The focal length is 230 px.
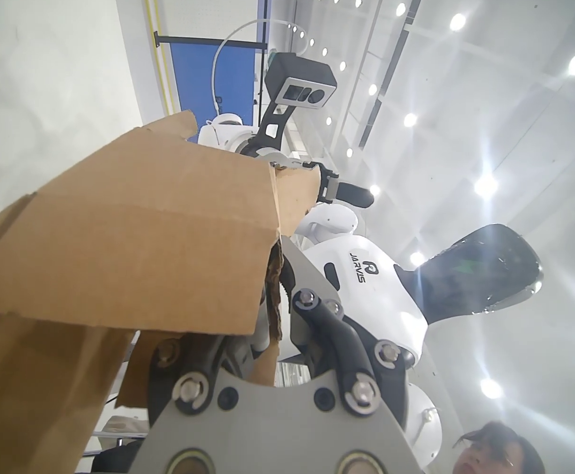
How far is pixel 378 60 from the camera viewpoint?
477.3 cm

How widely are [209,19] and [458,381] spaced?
625.6 cm

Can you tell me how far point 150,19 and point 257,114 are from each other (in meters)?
1.452

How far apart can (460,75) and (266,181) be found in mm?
5260

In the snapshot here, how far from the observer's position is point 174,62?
7.930 ft

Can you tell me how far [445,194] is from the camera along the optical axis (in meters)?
4.129

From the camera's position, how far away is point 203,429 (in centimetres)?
4.9

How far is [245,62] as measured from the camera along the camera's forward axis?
2.500 m

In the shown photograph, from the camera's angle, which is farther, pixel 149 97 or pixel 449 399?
pixel 449 399

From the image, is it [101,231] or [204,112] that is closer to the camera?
[101,231]

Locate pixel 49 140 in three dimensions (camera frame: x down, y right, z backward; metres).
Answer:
(-0.134, -0.326, -0.276)

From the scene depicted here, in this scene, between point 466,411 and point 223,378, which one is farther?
point 466,411

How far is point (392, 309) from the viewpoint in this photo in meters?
0.426

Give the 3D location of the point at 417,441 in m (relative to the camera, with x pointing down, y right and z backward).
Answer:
(0.294, 0.188, -0.305)

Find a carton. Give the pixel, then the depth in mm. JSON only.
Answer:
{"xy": [141, 251], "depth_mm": 61}

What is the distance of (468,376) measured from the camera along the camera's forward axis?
3636 millimetres

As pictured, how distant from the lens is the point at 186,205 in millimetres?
71

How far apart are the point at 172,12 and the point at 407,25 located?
441.7 centimetres
